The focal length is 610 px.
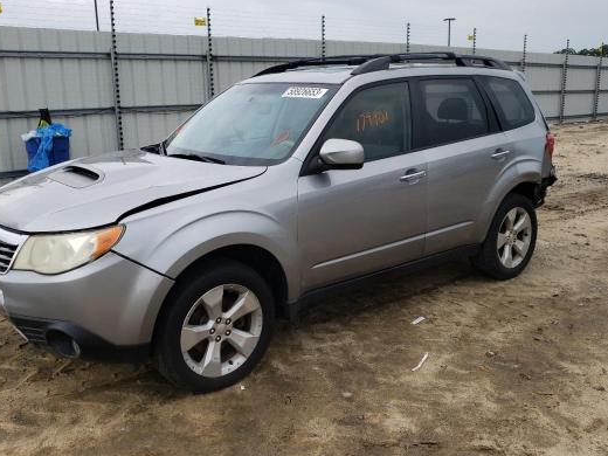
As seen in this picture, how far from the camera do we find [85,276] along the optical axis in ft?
9.24

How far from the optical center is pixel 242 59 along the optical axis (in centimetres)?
1298

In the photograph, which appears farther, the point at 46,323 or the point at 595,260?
the point at 595,260

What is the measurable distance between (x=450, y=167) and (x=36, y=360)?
3054mm

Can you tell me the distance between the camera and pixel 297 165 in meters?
3.56

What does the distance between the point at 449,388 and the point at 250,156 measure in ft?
5.83

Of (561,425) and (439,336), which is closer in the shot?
(561,425)

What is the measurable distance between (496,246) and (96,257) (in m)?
3.36

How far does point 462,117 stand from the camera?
4.70 m

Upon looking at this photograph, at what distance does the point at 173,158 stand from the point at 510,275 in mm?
3074

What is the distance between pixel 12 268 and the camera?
2.94 metres

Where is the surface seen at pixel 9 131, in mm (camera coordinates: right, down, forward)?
(-4819, -1581, 9891)

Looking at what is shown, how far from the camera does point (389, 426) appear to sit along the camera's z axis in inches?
122

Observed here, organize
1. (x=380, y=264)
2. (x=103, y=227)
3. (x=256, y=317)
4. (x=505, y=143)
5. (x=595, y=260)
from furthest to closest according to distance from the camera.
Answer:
(x=595, y=260) > (x=505, y=143) > (x=380, y=264) > (x=256, y=317) > (x=103, y=227)

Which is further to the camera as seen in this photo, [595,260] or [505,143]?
[595,260]

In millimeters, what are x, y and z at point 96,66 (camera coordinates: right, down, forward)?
(-3722, -2905, 10852)

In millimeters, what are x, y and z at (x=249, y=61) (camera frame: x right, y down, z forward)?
(-1175, -3598, 13144)

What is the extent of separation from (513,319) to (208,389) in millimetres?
2354

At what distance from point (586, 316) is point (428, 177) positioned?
5.25 ft

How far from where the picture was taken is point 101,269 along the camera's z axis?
2835mm

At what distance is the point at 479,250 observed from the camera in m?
5.00

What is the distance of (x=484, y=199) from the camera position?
4757 millimetres

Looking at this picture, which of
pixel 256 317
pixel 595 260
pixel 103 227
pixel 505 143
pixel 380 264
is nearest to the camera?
pixel 103 227
